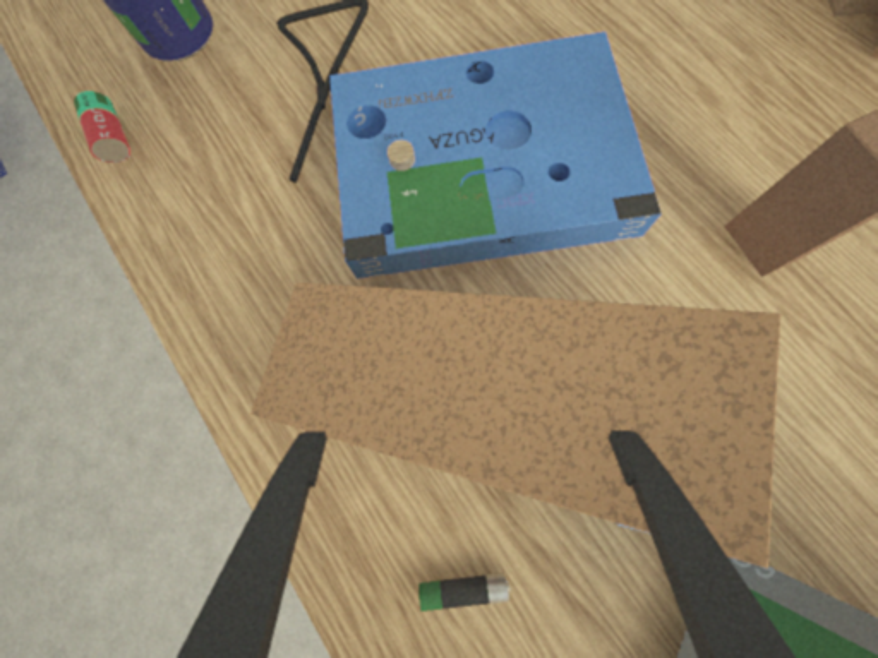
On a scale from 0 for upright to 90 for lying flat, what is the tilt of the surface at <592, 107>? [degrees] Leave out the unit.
90
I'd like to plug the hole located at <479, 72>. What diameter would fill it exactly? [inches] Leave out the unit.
0.8
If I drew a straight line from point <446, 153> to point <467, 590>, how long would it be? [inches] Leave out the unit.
10.7
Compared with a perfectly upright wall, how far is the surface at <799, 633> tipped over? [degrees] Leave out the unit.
47
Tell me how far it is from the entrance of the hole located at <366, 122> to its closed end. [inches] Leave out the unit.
0.8
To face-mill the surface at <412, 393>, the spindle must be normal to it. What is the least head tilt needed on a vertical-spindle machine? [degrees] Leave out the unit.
23
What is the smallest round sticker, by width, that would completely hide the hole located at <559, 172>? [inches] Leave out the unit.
0.6
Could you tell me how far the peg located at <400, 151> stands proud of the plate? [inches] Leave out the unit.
0.3
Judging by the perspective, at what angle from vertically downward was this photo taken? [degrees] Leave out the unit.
15
